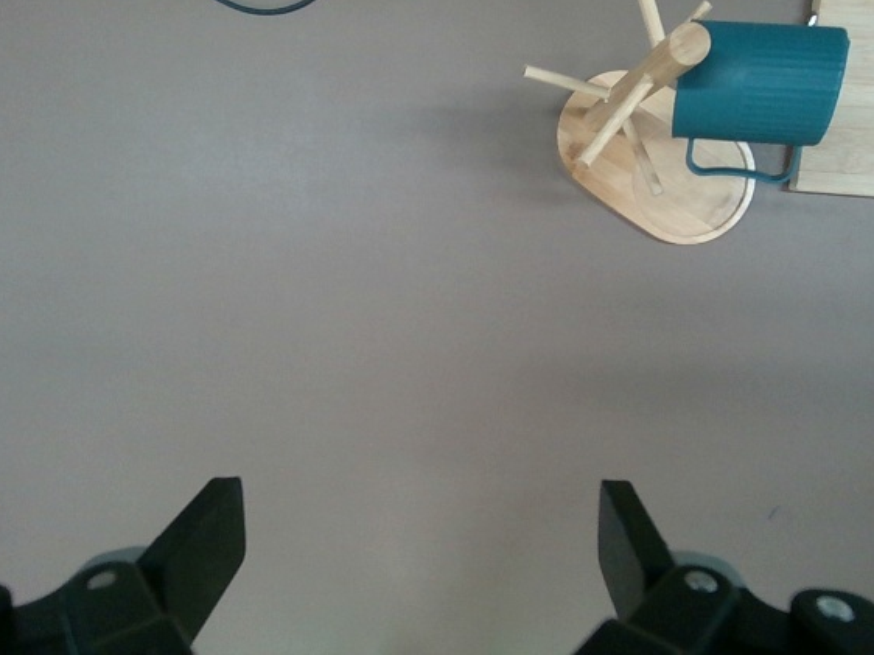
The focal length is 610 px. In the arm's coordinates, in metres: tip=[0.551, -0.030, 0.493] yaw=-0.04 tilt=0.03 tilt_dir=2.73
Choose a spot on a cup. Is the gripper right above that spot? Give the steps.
Cup: pixel (764, 81)
Spot straight below the gripper: (465, 310)
Error right in the picture ≈ 0.199 m
Error up in the picture ≈ 0.173 m
Picture right, in the arm's axes = (cos(yaw), sin(yaw)) = (cos(-0.04), sin(-0.04)) = (0.999, -0.040)
Picture up, in the arm's axes = (-sin(yaw), cos(yaw)) = (0.040, 0.999)
Move = error right * picture right + error up * picture up = 0.199 * (0.999, -0.040) + 0.173 * (0.040, 0.999) = (0.206, 0.165) m
New position = tip + move = (0.551, -0.030) + (0.206, 0.165) = (0.757, 0.135) m
Length of the move = sqrt(0.206^2 + 0.165^2) = 0.264 m
Lined up (within 0.02 m)? 0.264 >= 0.02, so no
